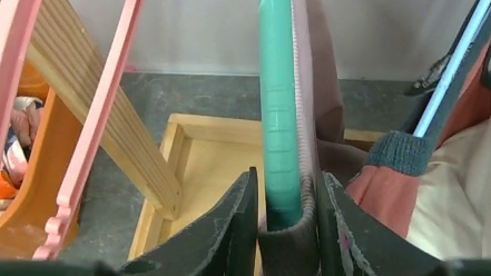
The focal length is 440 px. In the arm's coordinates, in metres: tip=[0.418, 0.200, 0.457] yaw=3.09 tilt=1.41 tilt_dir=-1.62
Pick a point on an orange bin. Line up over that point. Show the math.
Orange bin: at (16, 235)
Where the gripper would land: (286, 180)
Gap right in the picture ≈ -0.293 m
Gap up in the picture ≈ 0.076 m, ignoring height (the point only appears below the landing spot because of the viewpoint)
Picture right, in the arm's axes = (cos(yaw), sin(yaw)) = (cos(3.09), sin(3.09)) = (-0.999, 0.052)
Picture up, in the arm's axes = (-sin(yaw), cos(yaw)) = (-0.052, -0.999)
Move = gap right × picture right + gap up × picture up = -0.293 × (-0.999, 0.052) + 0.076 × (-0.052, -0.999) = (0.289, -0.091) m
Target = tip + move = (0.418, 0.200) + (0.289, -0.091) = (0.707, 0.109) m
Length of the move = √(0.289² + (-0.091)²) = 0.303 m
Already lined up (within 0.02 m)? 0.303 ≥ 0.02, so no
